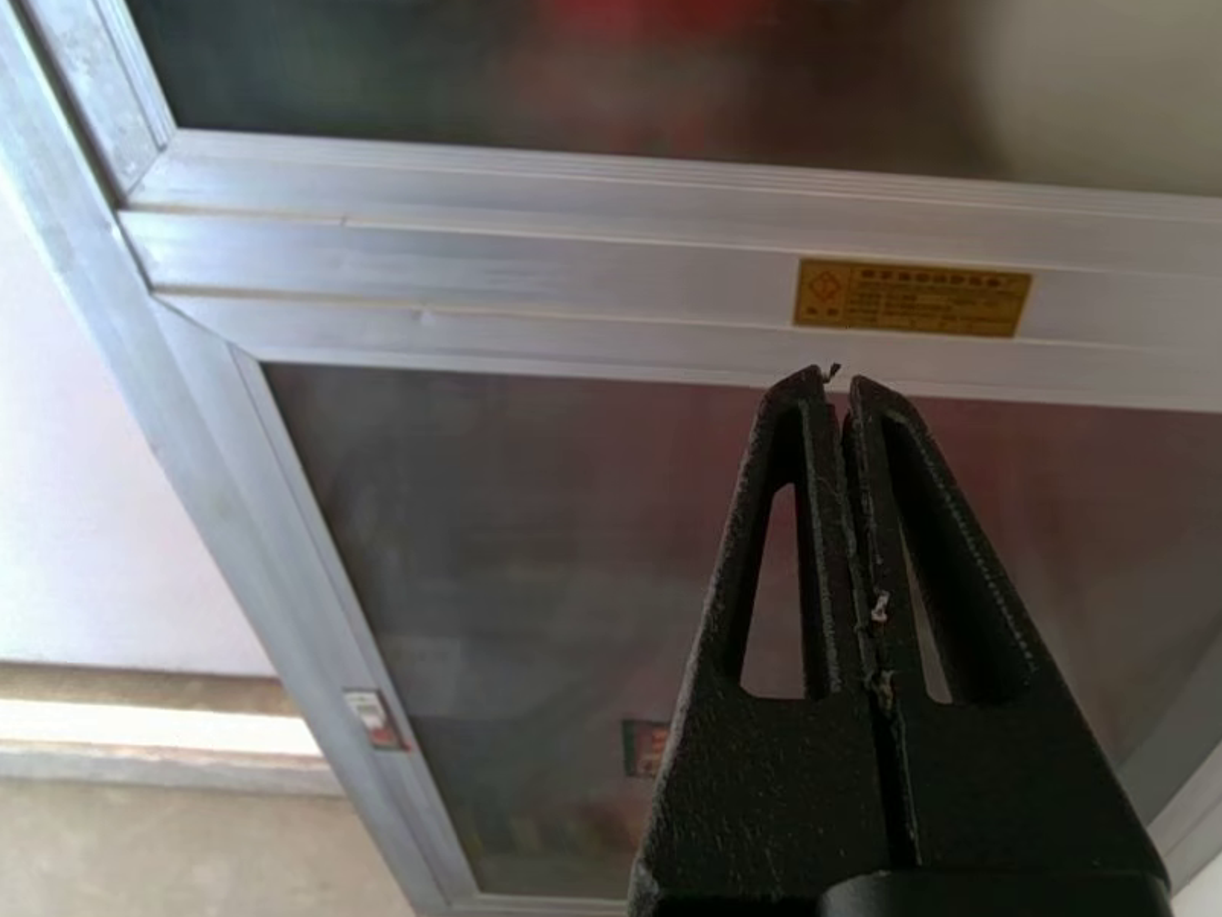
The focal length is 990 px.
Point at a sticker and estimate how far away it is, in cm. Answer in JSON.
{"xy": [854, 291], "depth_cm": 39.7}
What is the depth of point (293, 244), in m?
0.388
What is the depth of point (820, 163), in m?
0.362
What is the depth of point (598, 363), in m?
0.427
